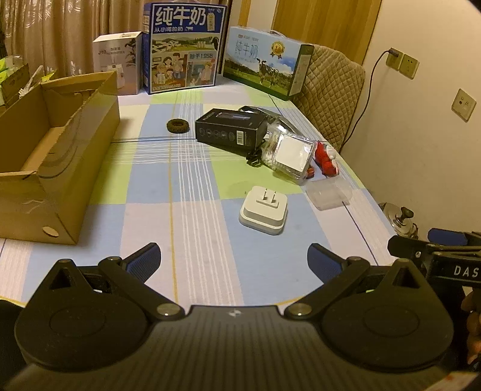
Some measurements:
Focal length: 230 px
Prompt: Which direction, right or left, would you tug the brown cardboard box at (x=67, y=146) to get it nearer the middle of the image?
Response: Right

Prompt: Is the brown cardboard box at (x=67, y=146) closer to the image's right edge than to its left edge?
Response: No

